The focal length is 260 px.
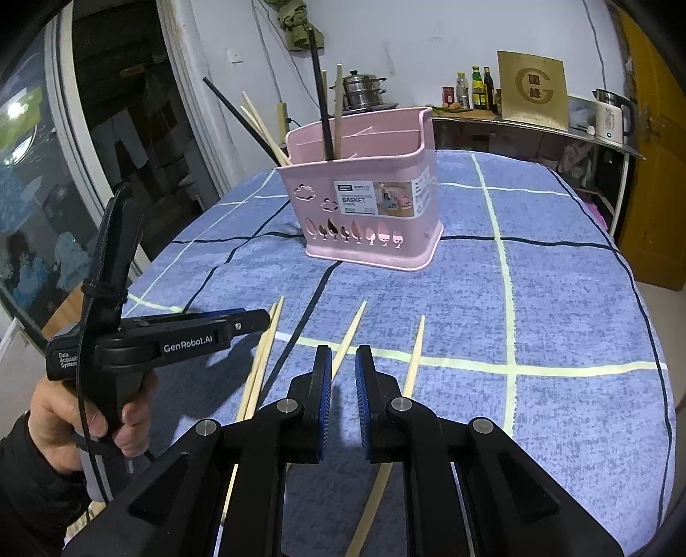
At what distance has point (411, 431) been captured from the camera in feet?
0.212

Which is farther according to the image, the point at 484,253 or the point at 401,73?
the point at 401,73

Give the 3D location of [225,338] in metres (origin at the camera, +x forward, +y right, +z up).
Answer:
(0.145, -0.069, -0.030)

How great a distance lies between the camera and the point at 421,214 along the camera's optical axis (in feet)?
0.707

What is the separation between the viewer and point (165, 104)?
1.881 m

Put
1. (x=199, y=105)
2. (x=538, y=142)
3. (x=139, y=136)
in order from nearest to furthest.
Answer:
(x=199, y=105) < (x=538, y=142) < (x=139, y=136)

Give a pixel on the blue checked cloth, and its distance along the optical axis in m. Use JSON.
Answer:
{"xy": [557, 300], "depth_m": 0.167}

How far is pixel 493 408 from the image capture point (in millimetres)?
130

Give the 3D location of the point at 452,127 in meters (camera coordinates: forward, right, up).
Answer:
(1.105, 0.585, 0.839)

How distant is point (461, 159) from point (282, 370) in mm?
486

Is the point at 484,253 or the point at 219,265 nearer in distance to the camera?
the point at 484,253

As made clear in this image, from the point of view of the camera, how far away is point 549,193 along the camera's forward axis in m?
0.295

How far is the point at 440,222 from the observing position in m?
0.284

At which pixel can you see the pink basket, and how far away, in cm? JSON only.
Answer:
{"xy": [368, 205], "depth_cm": 22.2}

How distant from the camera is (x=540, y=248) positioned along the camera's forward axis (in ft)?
0.705

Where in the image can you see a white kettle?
[611,117]

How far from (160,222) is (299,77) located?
2.723 m

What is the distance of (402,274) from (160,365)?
0.673 ft

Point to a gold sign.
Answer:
[534,89]

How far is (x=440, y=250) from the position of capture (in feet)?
0.828

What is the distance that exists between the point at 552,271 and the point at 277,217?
0.386m
